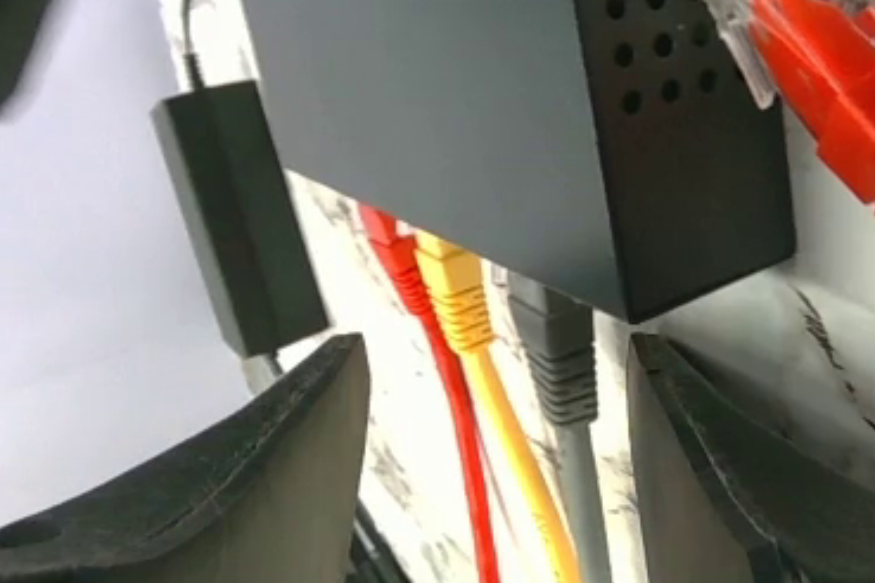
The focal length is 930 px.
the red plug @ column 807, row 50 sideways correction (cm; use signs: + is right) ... 3.1
